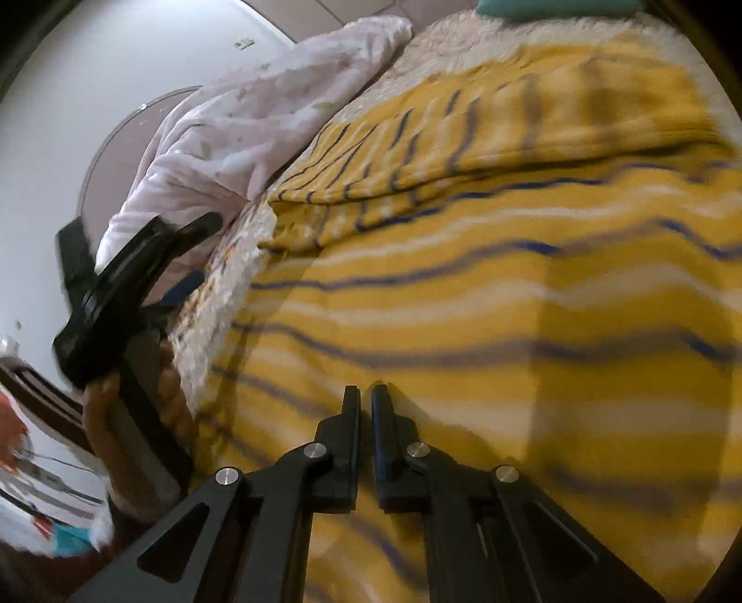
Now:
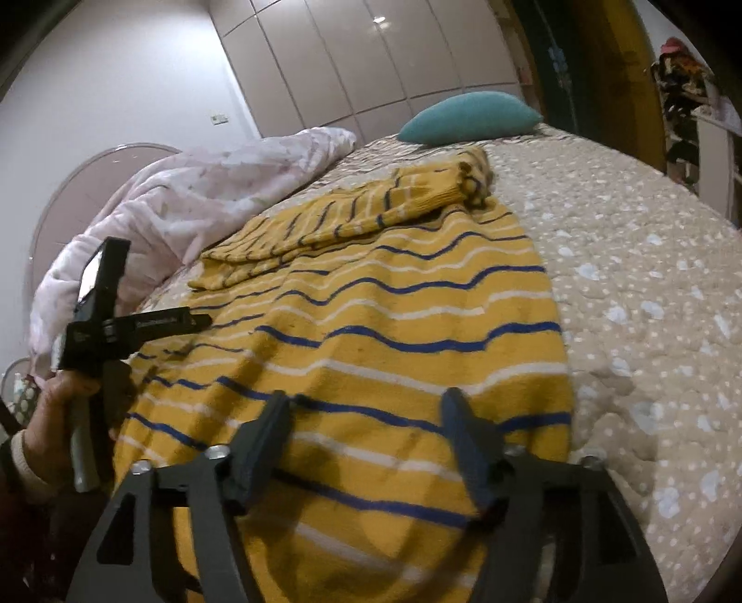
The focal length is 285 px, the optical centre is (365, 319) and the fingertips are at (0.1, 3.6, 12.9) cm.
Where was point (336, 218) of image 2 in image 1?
[503, 122]
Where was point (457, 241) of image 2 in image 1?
out of view
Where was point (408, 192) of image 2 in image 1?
[634, 97]
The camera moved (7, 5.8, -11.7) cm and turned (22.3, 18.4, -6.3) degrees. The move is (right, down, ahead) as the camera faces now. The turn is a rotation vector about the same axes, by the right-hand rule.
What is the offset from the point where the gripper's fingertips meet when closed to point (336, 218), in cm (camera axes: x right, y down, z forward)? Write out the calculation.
In image 1: (503, 122)
Lens distortion: too large to triangulate
Depth ~ 29.0 cm
Right of the camera ~ -3.1 cm
Down from the camera ~ -10.8 cm
Offset = (right, down, depth) - fingertips = (-3.1, -10.8, 29.0) - (0.1, 3.6, 12.9) = (-3.2, -14.4, 16.1) cm
Between the fingers? no
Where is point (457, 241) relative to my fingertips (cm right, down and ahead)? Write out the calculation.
In image 1: out of view, so can't triangulate
Depth ~ 18.1 cm
Right of the camera ~ 6.2 cm
Down from the camera ~ -5.3 cm
Offset = (right, down, depth) - fingertips = (6.2, -5.3, 18.1) - (0.1, 3.6, 12.9) = (6.1, -8.9, 5.2) cm
Between the fingers? no
